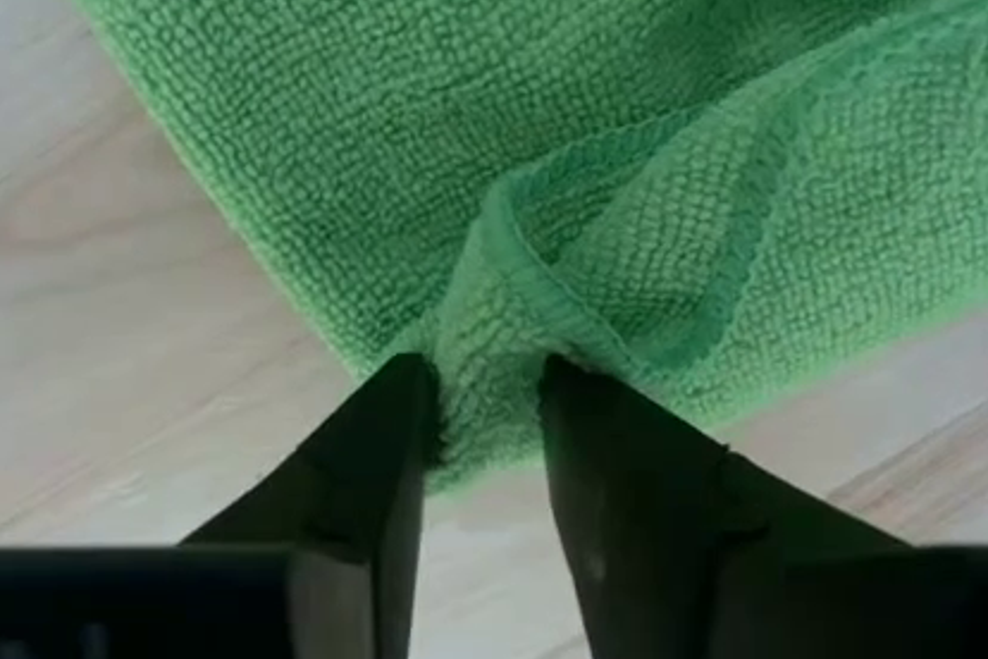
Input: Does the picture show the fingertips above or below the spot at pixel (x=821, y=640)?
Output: Above
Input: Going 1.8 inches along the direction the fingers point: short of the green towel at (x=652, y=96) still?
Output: No
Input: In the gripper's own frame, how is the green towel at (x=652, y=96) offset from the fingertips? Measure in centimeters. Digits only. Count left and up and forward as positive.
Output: (-2.7, 3.9, 2.0)
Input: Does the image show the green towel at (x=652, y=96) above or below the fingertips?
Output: Above
